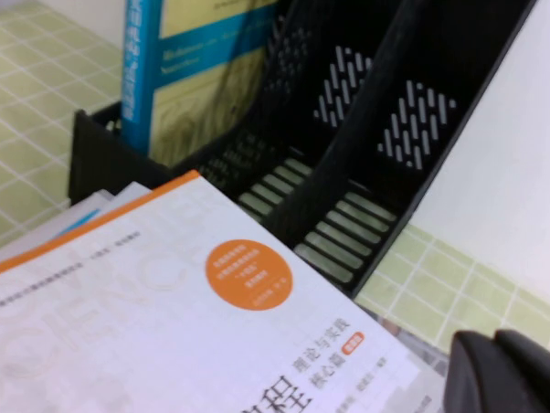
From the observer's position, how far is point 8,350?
24.0cm

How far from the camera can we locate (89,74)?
65.7 centimetres

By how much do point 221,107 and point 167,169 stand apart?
0.165 m

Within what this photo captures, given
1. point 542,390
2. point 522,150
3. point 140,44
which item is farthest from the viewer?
point 522,150

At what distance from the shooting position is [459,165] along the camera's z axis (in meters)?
0.547

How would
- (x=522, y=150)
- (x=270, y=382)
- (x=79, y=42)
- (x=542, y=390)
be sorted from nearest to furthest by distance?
(x=542, y=390) < (x=270, y=382) < (x=522, y=150) < (x=79, y=42)

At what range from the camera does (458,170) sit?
0.549 metres

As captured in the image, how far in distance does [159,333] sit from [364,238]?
0.326m

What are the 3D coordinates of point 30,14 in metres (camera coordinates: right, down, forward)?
(-0.315, -0.249, 0.717)

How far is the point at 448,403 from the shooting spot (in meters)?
0.116

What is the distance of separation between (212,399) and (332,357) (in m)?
0.067

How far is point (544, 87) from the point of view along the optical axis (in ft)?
1.567

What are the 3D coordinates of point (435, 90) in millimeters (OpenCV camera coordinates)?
(148, -107, 518)

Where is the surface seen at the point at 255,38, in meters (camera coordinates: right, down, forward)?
(-0.019, -0.158, 0.525)

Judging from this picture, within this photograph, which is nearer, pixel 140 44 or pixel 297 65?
pixel 140 44

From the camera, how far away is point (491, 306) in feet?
1.769

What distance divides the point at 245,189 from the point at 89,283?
0.302m

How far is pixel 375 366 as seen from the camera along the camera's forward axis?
283 mm

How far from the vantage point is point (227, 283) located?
0.292 meters

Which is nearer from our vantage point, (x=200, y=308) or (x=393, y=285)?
(x=200, y=308)

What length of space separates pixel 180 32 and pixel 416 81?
226 mm

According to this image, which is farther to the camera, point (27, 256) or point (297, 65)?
point (297, 65)

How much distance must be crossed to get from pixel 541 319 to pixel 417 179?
0.591ft
